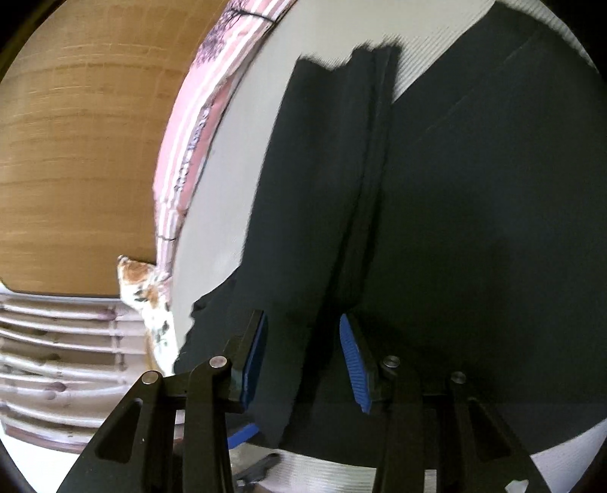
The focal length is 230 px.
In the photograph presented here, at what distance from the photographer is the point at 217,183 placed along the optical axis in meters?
0.34

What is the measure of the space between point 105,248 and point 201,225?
73.6cm

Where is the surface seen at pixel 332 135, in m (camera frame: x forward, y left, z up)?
(0.120, -0.017, 0.070)

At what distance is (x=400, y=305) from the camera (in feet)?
0.32

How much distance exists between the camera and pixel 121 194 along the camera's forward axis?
22.87 inches

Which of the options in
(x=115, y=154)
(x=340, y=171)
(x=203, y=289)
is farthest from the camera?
(x=115, y=154)

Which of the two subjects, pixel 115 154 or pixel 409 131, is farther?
pixel 115 154

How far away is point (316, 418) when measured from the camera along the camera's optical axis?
0.423ft

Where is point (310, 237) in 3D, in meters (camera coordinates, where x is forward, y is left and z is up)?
(0.125, -0.004, 0.011)

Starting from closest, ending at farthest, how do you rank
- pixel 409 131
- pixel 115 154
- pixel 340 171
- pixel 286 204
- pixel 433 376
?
pixel 433 376
pixel 409 131
pixel 340 171
pixel 286 204
pixel 115 154

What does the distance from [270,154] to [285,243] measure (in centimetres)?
6.1

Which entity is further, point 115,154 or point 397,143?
point 115,154

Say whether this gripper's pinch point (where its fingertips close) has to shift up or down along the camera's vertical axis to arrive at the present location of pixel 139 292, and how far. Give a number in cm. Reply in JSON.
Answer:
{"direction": "down", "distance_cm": 13.1}

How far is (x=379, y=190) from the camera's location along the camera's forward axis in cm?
10.7

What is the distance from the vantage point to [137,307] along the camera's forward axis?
1.04m

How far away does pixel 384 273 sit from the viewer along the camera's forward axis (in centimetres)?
10.4

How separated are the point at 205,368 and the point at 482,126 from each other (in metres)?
0.15

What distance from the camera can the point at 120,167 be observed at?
0.50 m

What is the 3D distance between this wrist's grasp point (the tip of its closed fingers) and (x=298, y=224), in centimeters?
5.6

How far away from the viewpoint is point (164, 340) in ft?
2.89

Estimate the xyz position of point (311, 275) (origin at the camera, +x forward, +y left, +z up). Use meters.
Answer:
(0.125, -0.005, -0.009)

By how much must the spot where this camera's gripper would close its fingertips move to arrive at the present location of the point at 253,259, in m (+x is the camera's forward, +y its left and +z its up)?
(0.022, 0.033, 0.035)

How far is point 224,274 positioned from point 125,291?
102.3cm

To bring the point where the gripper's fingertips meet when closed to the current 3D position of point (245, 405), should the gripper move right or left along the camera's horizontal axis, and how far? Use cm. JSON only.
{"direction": "left", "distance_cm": 1.9}

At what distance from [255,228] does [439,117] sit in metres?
0.13

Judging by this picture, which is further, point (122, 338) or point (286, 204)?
point (122, 338)

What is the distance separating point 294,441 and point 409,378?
139 mm
